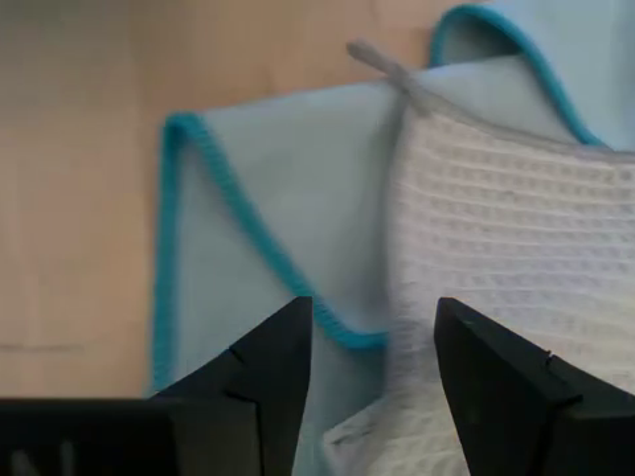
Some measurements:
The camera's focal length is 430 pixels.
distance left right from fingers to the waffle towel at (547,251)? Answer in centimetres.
6.7 cm to the right

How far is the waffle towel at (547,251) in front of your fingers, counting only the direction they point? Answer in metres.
0.051 m

